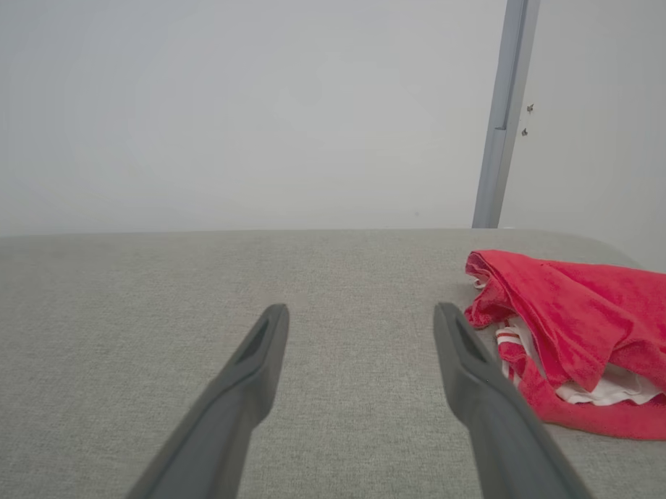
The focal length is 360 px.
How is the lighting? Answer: The lighting is soft and even, with no harsh shadows.
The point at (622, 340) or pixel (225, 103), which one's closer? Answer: The point at (622, 340)
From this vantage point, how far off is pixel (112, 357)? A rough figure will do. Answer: ~26 centimetres
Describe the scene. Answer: Two grey gripper fingers reach over a flat, grey, textured surface. A crumpled heap of red fabric with some white parts lies on the right. Behind the surface are pale, plain walls or panels and a grey vertical post.
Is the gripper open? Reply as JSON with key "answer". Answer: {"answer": "yes"}
